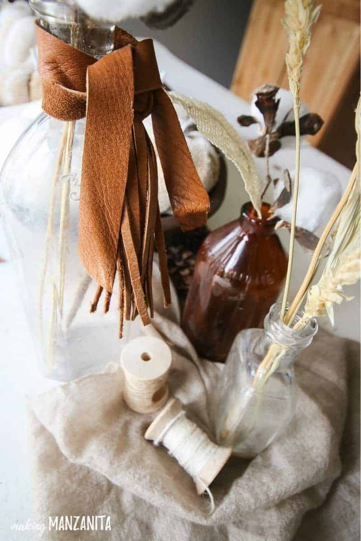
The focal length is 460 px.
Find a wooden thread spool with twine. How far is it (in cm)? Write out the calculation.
Position in the image: (189, 446)
Opposite edges: (160, 411), (214, 508)
Apparent span = sqrt((214 - 160)^2 + (508 - 411)^2) = 111 px
Physical span: about 6.3 cm
Distance from the camera = focal length * physical span / apparent span = 460 * 6.3 / 111 = 26.1 cm
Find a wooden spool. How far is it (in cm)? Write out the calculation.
Position in the image: (212, 462)
Opposite edges: (159, 413), (216, 476)
Apparent span = sqrt((216 - 159)^2 + (476 - 413)^2) = 85 px
Physical span: about 4.8 cm
Distance from the camera = focal length * physical span / apparent span = 460 * 4.8 / 85 = 26.0 cm
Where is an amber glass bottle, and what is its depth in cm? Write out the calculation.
Position in the image: (233, 282)
Opposite edges: (201, 356), (268, 204)
Apparent span = sqrt((268 - 201)^2 + (356 - 204)^2) = 166 px
Physical span: about 10.8 cm
Distance from the camera = focal length * physical span / apparent span = 460 * 10.8 / 166 = 29.9 cm
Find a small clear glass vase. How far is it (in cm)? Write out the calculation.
Position in the image: (256, 391)
Opposite edges: (235, 453), (279, 304)
Apparent span = sqrt((279 - 235)^2 + (453 - 304)^2) = 155 px
Physical span: about 9.0 cm
Distance from the camera = focal length * physical span / apparent span = 460 * 9.0 / 155 = 26.7 cm
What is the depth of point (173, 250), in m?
0.391
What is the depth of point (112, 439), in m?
0.261
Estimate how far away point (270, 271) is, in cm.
29.2
